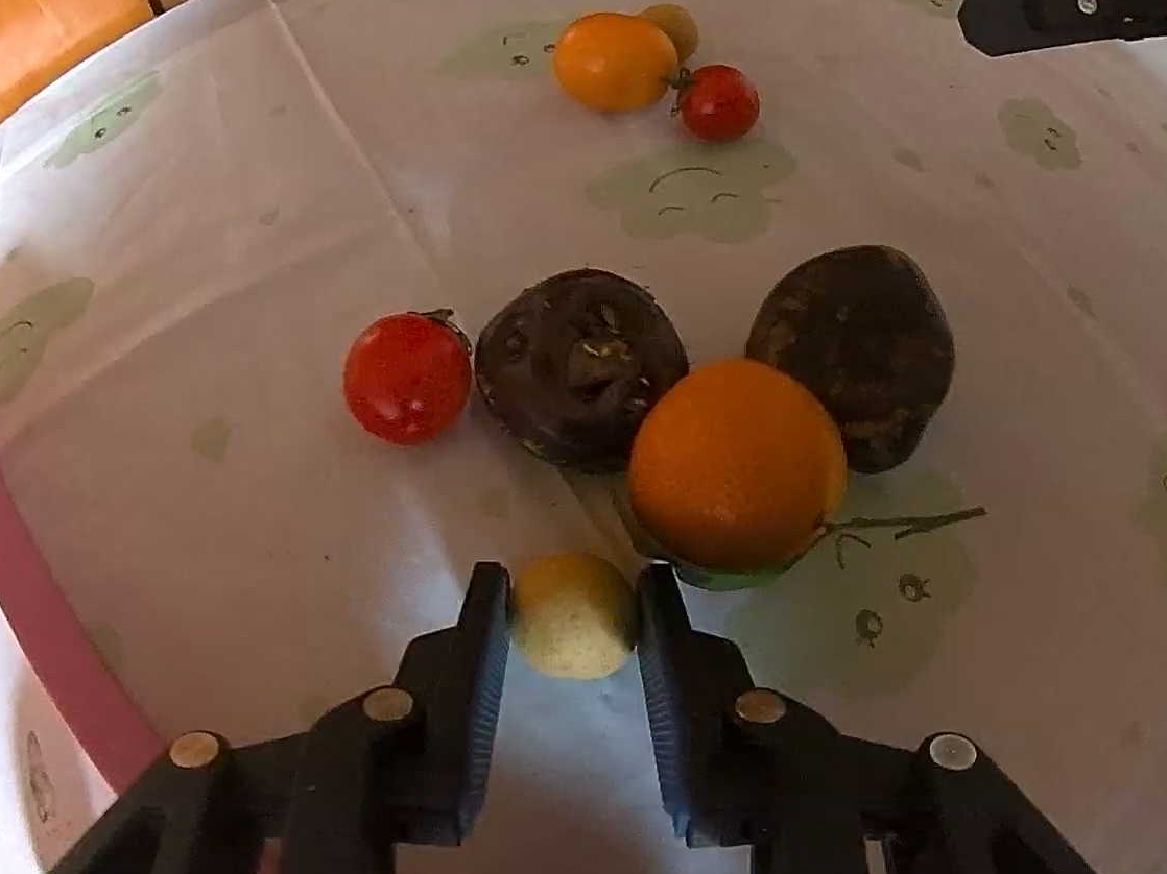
Q1. If the orange at (739,460) and the red tomato at (408,361) were packed in a box in reverse order from how the photo shows them, which side would the orange at (739,460) be on, left or right?
A1. Left

Q2. If someone looked at this image through the back of the sheet, on which side of the red tomato at (408,361) would they see the orange at (739,460), left or right?
A2. Left

Q3. Suppose the gripper picks items starting from the bottom of the frame and working up. Which of the red tomato at (408,361) or the small yellow fruit at (571,601) does it pick first?
A3. The small yellow fruit

